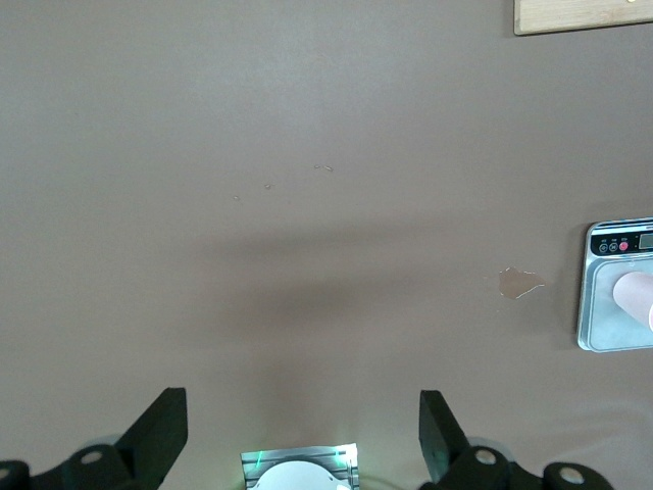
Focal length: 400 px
the spill at (x=515, y=283) aperture needed	0.056 meters
measured distance the spill at (x=515, y=283) to the pink cup at (x=634, y=290)	0.144 meters
